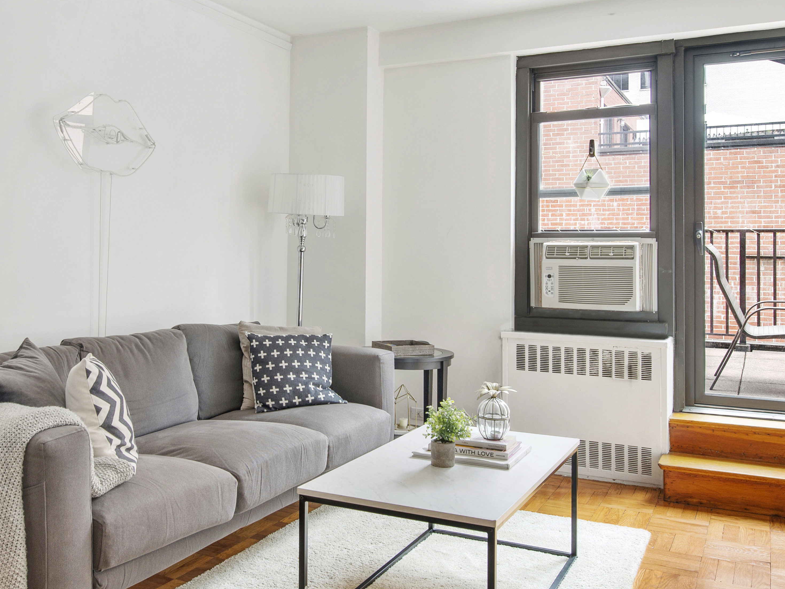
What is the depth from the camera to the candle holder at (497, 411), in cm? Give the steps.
Opposite edges: (497, 382), (489, 440)
Physical span across the line of sight ~ 19.6 cm
Span in the image = sqrt((497 - 489)**2 + (440 - 382)**2) = 59 px
Focal length ~ 800 px
Depth = focal length * physical span / span in the image = 800 * 19.6 / 59 = 265.8 cm
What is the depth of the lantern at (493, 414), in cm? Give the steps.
Opposite edges: (497, 382), (488, 440)
Physical span across the line of sight ~ 19.6 cm
Span in the image = sqrt((497 - 488)**2 + (440 - 382)**2) = 59 px
Depth = focal length * physical span / span in the image = 800 * 19.6 / 59 = 265.8 cm
